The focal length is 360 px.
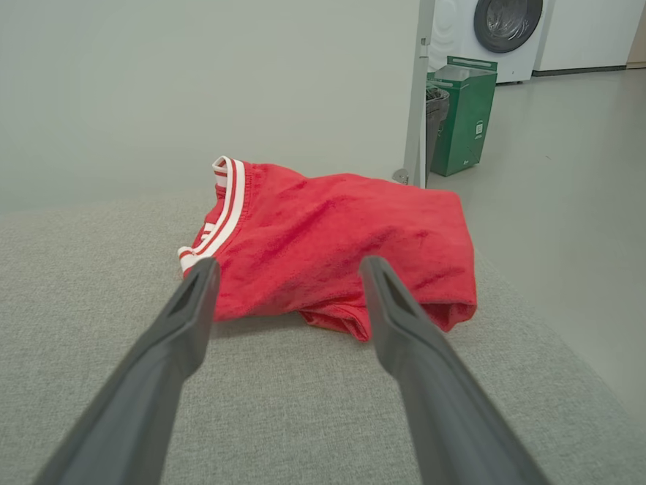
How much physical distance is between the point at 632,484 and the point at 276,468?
162mm

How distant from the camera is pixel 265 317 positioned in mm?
248

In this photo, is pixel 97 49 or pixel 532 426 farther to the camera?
pixel 97 49

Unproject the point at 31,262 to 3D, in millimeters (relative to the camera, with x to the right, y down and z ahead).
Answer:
(-267, 19, 301)

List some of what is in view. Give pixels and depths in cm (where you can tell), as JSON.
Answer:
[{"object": "washing machine", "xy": [500, 12]}, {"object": "green bin", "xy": [464, 116]}, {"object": "garment", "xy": [328, 240], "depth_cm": 23.3}]

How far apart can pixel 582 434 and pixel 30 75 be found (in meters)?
0.83

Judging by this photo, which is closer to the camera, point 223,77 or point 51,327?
point 51,327

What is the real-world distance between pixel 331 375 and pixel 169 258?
0.17 meters

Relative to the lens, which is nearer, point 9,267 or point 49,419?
point 49,419

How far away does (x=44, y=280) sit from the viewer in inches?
10.90

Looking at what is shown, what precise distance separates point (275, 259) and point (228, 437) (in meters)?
0.11

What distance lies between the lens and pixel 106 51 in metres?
0.57

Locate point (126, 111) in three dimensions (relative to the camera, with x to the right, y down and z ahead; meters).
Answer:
(-0.356, -0.239, 0.619)

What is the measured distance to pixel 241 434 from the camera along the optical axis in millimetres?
188

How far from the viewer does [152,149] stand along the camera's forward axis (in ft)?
2.16

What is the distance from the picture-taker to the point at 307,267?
22.5 cm

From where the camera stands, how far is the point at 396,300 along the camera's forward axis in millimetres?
92

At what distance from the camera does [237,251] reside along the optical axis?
239 millimetres
